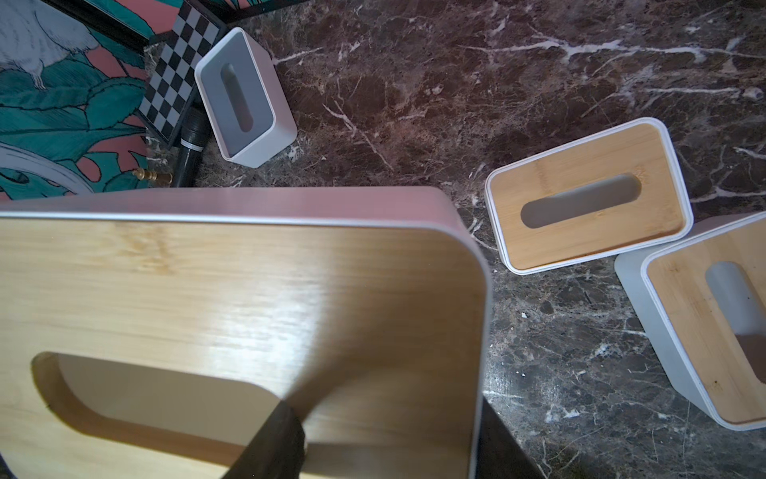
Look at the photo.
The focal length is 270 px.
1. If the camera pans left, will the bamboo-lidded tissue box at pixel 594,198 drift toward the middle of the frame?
no
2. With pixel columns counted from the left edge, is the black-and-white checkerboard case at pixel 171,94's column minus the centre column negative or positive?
negative
